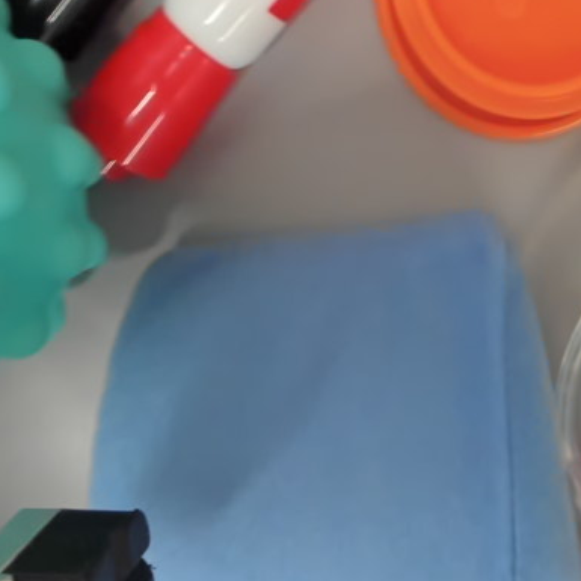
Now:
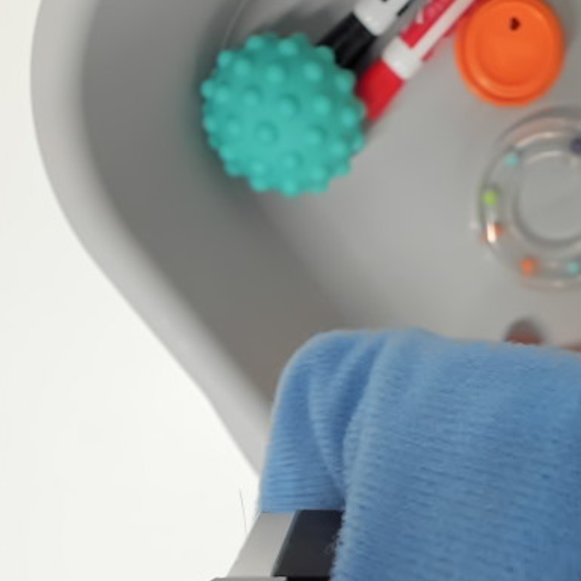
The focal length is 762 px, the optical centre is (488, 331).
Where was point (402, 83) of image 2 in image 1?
[225, 77]
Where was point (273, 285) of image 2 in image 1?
out of view
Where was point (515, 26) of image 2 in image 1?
out of view
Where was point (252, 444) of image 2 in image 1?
out of view
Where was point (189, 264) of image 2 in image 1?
out of view
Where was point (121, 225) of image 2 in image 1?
out of view
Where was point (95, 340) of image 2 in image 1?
out of view
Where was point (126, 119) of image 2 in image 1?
out of view
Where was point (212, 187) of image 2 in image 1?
out of view
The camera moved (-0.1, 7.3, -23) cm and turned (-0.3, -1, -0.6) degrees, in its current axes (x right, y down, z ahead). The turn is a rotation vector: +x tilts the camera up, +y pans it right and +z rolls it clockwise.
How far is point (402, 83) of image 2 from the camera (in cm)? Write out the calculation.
In image 1: (225, 77)
Lens distortion: small
With the camera's turn undone = (225, 77) rotated by (0.3, 1, 0.6) degrees = (242, 71)
Shift in x = 242 - 402 = -160 px
Pixels from centre = 242 - 488 = -246 px
Depth = (focal length · move right - pixels from centre · move ahead) / shift = (762 · (-0.1) - (-246) · (-23)) / (-160) = (-76.2 - 5658) / (-160) = -5734.2 / (-160) = 35.8 cm
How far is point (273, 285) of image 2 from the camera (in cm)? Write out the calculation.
In image 1: out of view, so can't triangulate
Depth ≈ 34.9 cm
